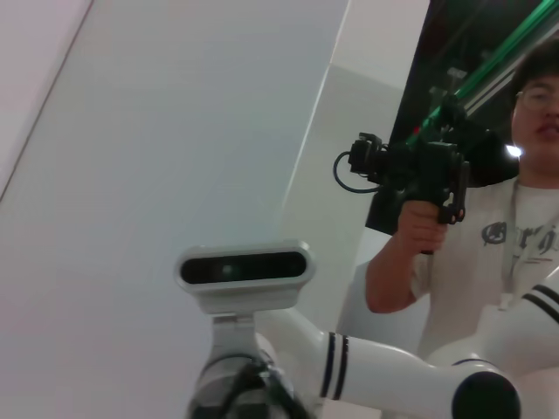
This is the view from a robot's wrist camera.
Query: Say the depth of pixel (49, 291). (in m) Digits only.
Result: 0.764
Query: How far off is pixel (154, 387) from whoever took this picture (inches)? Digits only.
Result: 29.7
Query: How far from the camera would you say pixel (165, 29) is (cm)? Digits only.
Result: 87.4
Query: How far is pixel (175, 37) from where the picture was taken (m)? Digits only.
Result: 0.873
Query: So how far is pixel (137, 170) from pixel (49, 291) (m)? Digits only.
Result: 0.215
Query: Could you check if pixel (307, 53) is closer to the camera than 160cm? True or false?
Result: True.
